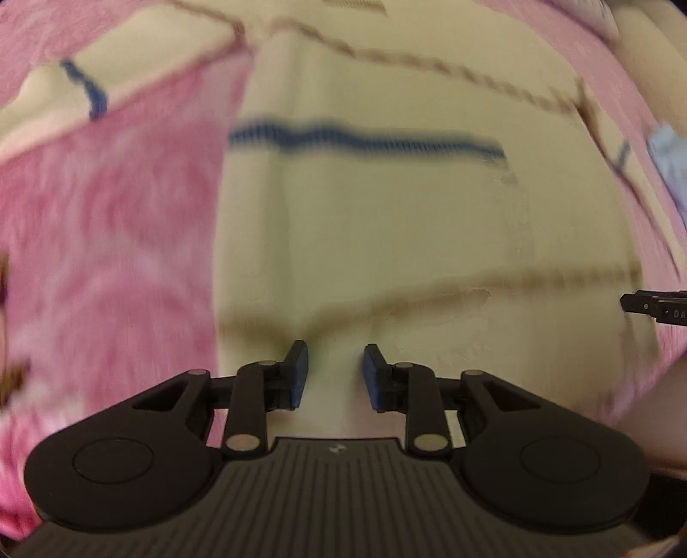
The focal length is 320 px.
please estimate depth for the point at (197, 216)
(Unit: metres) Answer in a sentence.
The distance between the lens and the point at (197, 216) is 0.164 metres.
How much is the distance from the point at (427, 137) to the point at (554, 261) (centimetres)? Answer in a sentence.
The actual distance between the point at (427, 137) and the point at (554, 261) is close to 13.4 centimetres.
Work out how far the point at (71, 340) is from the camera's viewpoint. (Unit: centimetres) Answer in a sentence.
The z-distance from the camera to the point at (71, 340) is 12.6 centimetres.
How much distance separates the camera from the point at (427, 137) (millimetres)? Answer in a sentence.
The distance from the camera to the point at (427, 137) is 206 millimetres.
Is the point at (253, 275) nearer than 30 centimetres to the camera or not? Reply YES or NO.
YES
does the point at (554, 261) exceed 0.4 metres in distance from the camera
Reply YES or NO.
NO
